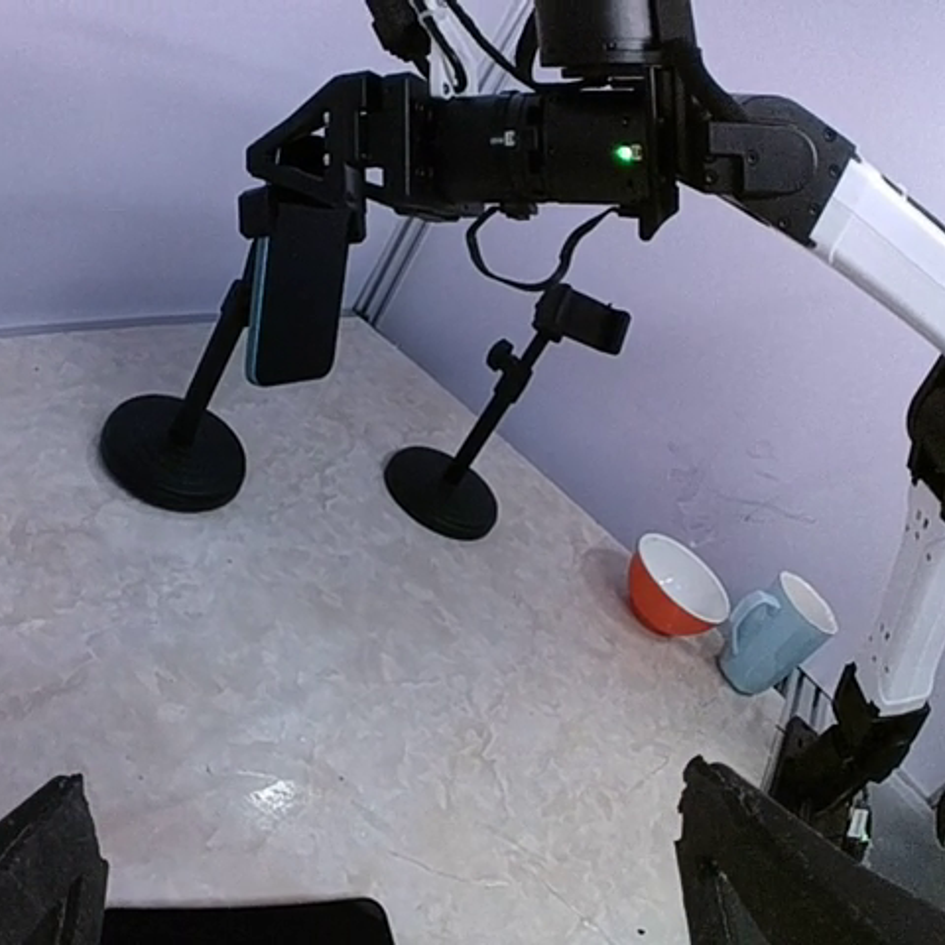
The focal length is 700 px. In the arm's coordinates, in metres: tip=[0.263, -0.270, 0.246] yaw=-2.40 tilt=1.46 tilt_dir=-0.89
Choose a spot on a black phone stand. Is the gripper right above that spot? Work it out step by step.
Black phone stand: at (172, 451)
Going straight down, the gripper lands: below the image
Offset right in the image ~ -0.067 m
Offset up in the image ~ 0.377 m
Image right, in the arm's axes = (cos(yaw), sin(yaw)) = (cos(-2.40), sin(-2.40)) = (-0.737, -0.675)
Image up, in the arm's axes = (-sin(yaw), cos(yaw)) = (0.675, -0.737)
Move = offset right * image right + offset up * image up = -0.067 * (-0.737, -0.675) + 0.377 * (0.675, -0.737) = (0.304, -0.233) m
New position = tip + move = (0.263, -0.270) + (0.304, -0.233) = (0.567, -0.503) m
Distance to move = sqrt(0.304**2 + (-0.233)**2) = 0.383 m
Lined up (within 0.02 m)? 0.383 >= 0.02, so no
